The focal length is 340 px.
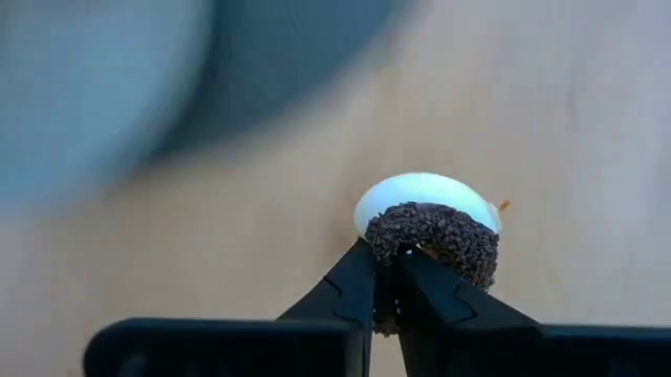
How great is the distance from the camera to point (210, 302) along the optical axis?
170 mm

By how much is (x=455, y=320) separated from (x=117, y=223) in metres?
0.171

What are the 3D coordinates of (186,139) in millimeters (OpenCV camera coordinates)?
(-74, -26, 165)

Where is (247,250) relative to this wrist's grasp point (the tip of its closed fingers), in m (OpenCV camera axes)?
(-0.055, 0.010, 0.058)

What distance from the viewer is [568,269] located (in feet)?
0.550

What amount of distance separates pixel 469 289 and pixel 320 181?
0.347 feet

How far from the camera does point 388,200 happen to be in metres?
0.099

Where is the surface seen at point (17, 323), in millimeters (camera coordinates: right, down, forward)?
(-163, 66, 171)

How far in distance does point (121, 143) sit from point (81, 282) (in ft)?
0.249

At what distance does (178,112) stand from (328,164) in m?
0.076

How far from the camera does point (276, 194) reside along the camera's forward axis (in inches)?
6.54

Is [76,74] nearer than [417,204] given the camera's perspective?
No

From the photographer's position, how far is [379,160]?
0.165 metres

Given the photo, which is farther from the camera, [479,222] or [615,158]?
[615,158]

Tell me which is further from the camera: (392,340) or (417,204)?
(392,340)

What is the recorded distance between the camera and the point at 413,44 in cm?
16.1

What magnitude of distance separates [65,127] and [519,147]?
0.216 m

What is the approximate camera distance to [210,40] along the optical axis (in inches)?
6.34

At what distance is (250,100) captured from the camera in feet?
0.532

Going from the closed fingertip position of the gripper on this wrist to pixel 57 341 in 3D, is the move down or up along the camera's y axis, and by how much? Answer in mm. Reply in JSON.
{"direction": "down", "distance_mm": 57}

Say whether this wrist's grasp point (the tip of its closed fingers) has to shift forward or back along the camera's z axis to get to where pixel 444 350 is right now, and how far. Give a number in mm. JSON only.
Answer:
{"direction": "back", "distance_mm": 55}

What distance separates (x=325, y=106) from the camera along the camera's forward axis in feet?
0.535

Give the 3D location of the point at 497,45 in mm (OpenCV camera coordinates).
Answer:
(76, -70, 161)

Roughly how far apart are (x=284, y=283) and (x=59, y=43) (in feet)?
0.519

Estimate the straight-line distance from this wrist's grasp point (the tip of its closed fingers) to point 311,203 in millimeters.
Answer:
63
